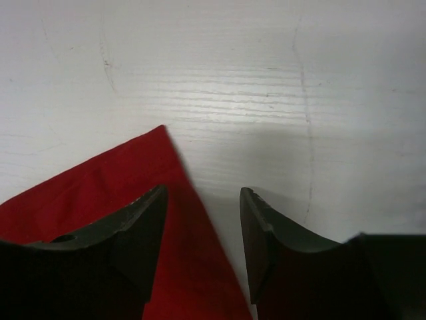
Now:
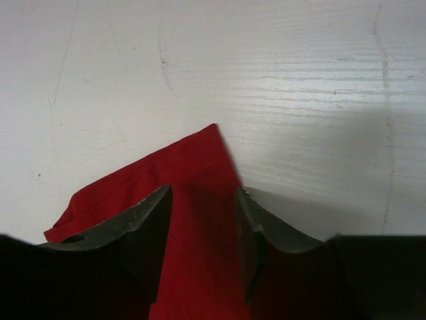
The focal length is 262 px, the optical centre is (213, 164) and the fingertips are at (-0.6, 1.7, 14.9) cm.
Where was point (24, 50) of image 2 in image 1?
out of view
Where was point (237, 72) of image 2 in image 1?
[182, 76]
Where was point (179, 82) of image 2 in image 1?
[124, 84]
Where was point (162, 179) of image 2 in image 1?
[108, 181]
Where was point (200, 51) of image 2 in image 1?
[145, 55]
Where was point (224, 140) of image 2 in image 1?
[173, 139]
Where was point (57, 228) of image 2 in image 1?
out of view
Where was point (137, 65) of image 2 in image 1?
[76, 66]
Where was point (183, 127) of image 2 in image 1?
[130, 128]
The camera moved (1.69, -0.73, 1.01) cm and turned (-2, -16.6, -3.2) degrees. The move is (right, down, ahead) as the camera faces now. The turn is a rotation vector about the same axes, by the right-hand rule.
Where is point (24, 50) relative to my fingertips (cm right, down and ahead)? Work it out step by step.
Same point in image 1: out of view, so can't triangulate
Depth by eye ≈ 23.1 cm
Right of the camera ≈ -16.9 cm
Down from the camera ≈ -10.2 cm
Offset = (right, down, depth) − fingertips = (-16.9, -10.2, 23.1) − (-0.6, 1.7, 14.9) = (-16.3, -11.9, 8.2) cm
Between the fingers? no
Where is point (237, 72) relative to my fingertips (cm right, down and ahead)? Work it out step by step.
Same point in image 1: (182, 76)
Lens distortion: small
Corrected for the turn = (182, 76) rotated by (2, 16.6, 3.2) degrees = (264, 65)
Parallax in x = 264 − 237 = 27 px
Pixels from centre = 264 − 213 = 51 px
Depth = (focal length × move right − pixels from centre × move ahead) / parallax = (262 × 1.69 − 51 × 1.01) / 27 = (442.78 − 51.51) / 27 = 391.27 / 27 = 14.5 cm
Right of the camera = (x − centre x) × depth / focal length = (237 − 213) × 14.5 / 262 = 1.3 cm
Down from the camera = (y − centre y) × depth / focal length = (72 − 164) × 14.5 / 262 = -5.1 cm
Offset = (right, down, depth) − fingertips = (1.3, -5.1, 14.5) − (-0.6, 1.7, 14.9) = (1.9, -6.8, -0.4) cm
Between the fingers? no
